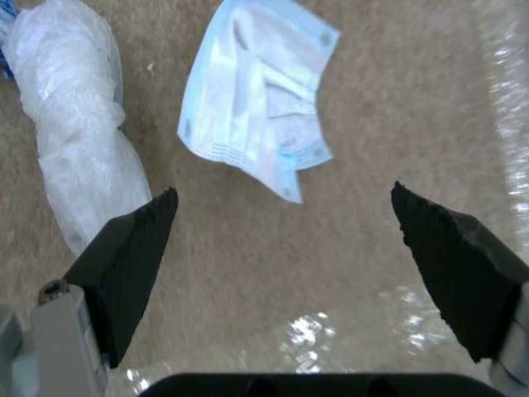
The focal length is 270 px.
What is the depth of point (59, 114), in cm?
13.9
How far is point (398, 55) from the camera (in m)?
0.207
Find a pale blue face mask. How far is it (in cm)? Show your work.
Position in the image: (248, 116)
Edge pixels: (194, 62), (316, 110)
Span in the image = sqrt((316 - 194)**2 + (110 - 62)**2) = 131 px
Physical span ~ 8.7 cm
Distance from the camera = focal length * physical span / span in the image = 270 * 8.7 / 131 = 17.9 cm
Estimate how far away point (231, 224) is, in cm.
18.7
